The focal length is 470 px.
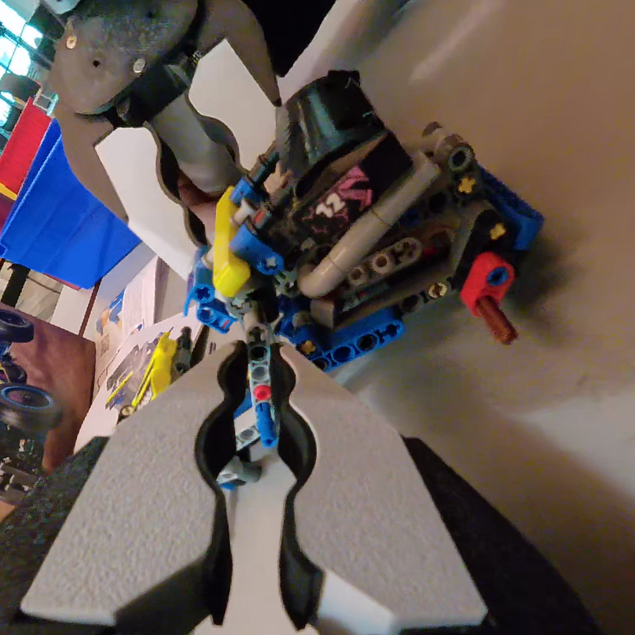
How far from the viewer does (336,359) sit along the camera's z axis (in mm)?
152

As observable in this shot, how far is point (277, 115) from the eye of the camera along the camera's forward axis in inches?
5.98

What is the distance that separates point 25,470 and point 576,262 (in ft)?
1.033

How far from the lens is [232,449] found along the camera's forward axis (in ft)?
0.348

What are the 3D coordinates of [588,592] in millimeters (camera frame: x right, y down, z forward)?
(57, 60, 100)

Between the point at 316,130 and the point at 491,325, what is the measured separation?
0.219 ft

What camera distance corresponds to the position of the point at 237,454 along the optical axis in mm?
190

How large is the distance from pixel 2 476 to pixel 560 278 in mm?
310

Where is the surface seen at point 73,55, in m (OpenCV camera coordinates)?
(-0.109, -0.112, 0.215)

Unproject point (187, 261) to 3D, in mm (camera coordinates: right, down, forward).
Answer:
(-51, -20, 179)

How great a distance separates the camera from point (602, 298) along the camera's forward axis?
0.134 m

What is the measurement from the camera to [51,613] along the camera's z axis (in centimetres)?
5.3

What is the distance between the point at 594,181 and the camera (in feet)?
0.505

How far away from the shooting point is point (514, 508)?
11.8 cm

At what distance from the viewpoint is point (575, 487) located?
0.113 m
